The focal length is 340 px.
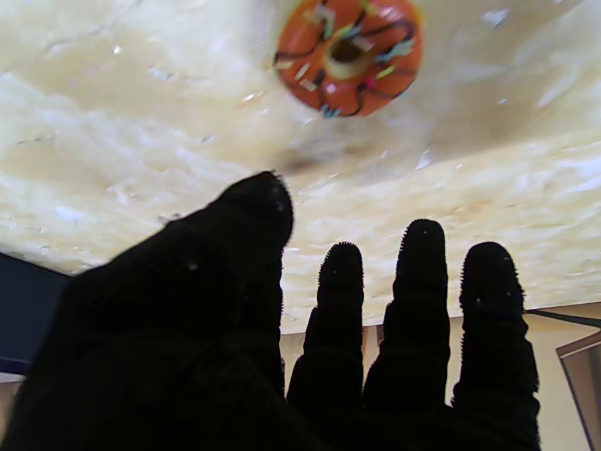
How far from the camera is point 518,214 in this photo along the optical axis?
21.3 centimetres

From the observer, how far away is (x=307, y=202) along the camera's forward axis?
0.20 meters

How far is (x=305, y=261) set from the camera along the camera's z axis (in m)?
0.28

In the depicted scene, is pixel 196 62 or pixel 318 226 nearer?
pixel 196 62

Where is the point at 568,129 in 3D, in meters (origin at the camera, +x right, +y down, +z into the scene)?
(0.120, -0.043, 0.149)

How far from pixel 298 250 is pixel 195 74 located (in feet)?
0.53

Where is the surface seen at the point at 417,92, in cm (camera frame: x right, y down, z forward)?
(4.7, -5.3, 13.5)

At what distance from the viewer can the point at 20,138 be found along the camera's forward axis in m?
0.16

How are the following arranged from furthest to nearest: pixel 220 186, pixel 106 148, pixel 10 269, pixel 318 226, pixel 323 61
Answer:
pixel 10 269 > pixel 318 226 > pixel 220 186 > pixel 106 148 > pixel 323 61

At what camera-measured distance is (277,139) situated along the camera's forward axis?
16.0 cm

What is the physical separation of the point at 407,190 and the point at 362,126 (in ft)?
0.19

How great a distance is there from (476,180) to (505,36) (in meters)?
0.08

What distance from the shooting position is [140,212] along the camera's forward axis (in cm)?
21.9

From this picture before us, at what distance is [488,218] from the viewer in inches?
8.61

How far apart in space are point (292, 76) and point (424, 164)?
0.299ft

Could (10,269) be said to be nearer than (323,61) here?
No

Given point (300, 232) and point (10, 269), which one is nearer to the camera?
point (300, 232)

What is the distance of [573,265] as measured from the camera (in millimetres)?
283

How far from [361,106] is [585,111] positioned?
0.10 meters

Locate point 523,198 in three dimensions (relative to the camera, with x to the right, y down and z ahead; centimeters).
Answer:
(13.2, -1.6, 19.7)

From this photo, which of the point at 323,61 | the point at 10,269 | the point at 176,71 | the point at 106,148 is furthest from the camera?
the point at 10,269

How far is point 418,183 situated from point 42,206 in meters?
0.23

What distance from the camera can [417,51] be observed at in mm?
104
